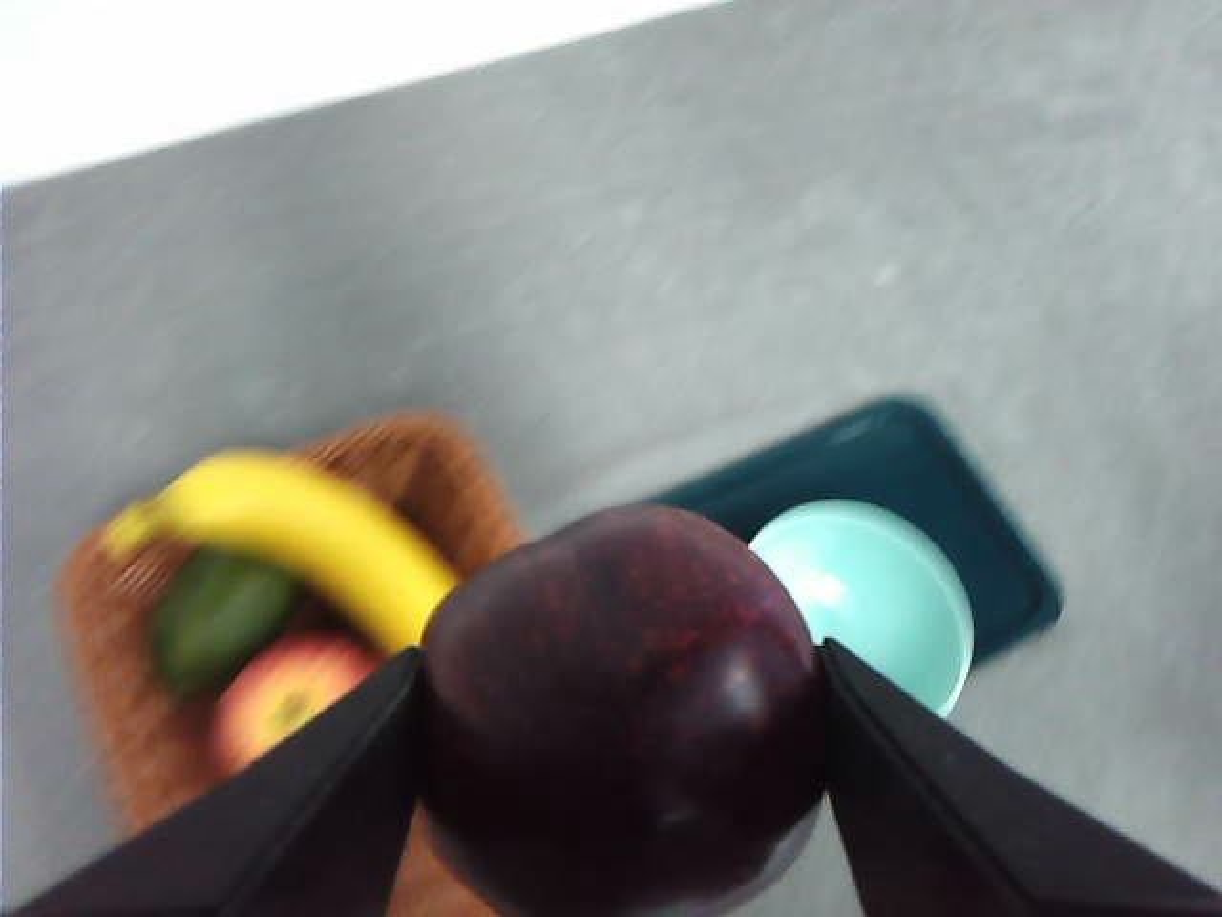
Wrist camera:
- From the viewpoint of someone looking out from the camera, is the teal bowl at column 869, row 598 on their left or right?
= right
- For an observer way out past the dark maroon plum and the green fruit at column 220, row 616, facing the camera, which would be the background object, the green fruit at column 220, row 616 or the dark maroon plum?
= the dark maroon plum
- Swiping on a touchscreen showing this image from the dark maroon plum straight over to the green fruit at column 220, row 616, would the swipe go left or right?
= left
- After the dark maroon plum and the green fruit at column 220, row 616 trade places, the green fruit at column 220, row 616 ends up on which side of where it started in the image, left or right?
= right
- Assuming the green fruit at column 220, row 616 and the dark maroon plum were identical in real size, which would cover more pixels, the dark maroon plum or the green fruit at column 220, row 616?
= the dark maroon plum
